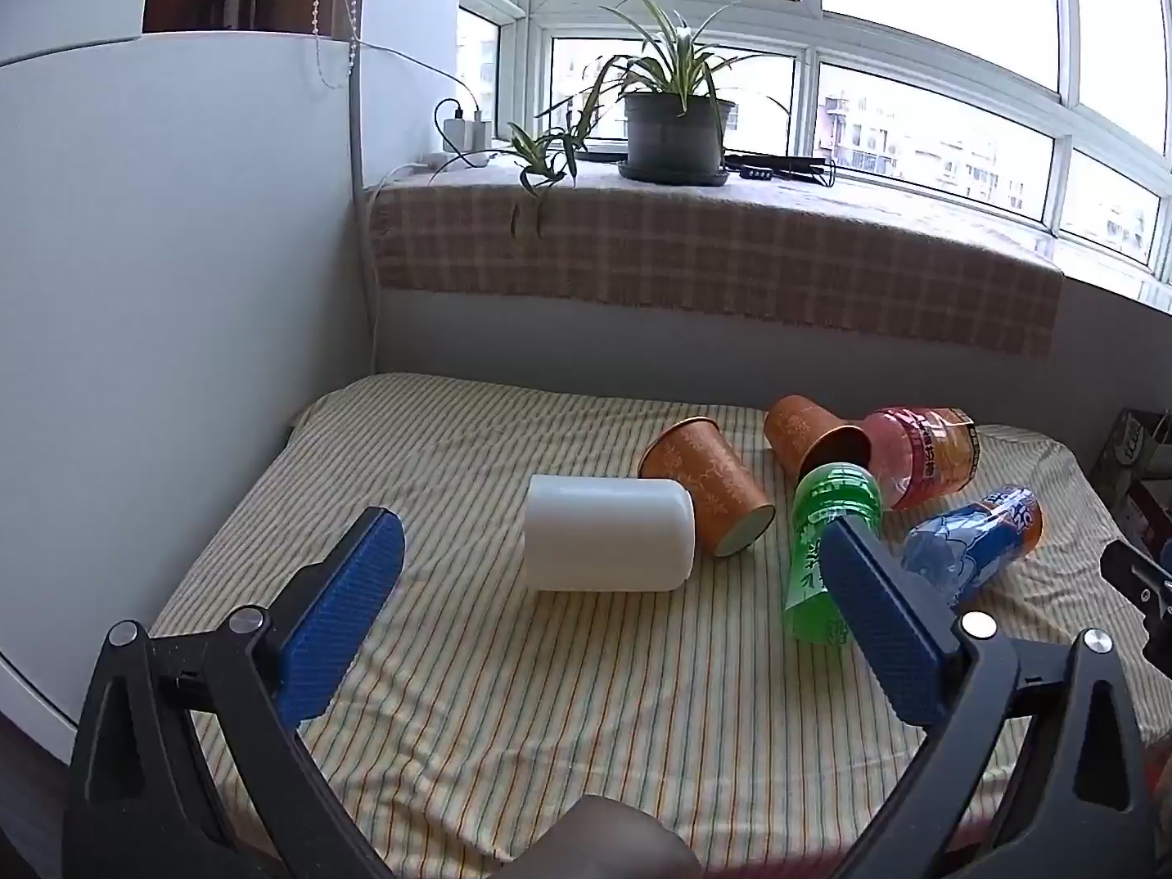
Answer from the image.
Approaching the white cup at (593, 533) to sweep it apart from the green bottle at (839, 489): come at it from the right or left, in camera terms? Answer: right
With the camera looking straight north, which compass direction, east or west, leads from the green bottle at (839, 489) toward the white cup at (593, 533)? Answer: west
